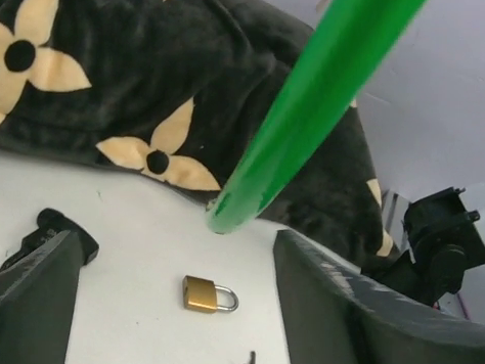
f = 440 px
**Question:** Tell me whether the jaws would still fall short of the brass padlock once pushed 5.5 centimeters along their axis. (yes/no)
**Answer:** yes

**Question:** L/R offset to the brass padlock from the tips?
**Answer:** Around 1.9 centimeters right.

